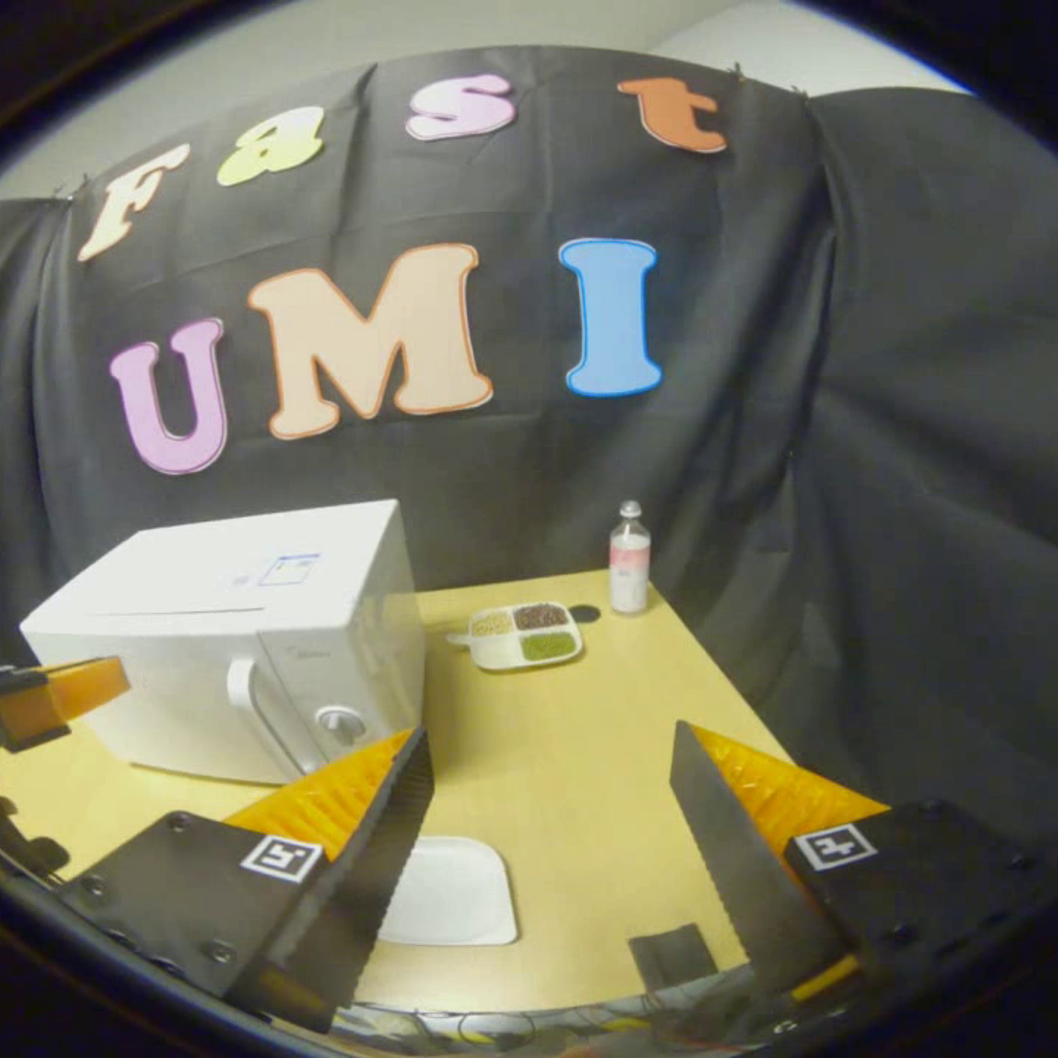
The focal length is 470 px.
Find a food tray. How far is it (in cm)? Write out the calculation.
Position in the image: (523, 635)
Endpoints: (467, 644), (579, 629)
Size in pixels = sqrt((579 - 467)**2 + (644 - 629)**2) = 113 px
Real size ~ 16.0 cm
Depth = focal length * real size / size in pixels = 470 * 16.0 / 113 = 66.5 cm
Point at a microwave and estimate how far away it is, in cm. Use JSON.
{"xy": [234, 647], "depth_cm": 30.5}
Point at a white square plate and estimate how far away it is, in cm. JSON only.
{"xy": [456, 892], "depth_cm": 28.2}
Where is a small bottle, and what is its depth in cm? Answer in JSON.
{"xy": [628, 559], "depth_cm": 66.9}
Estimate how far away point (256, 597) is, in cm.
33.6
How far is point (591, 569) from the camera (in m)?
0.839
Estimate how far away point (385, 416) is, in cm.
67.4
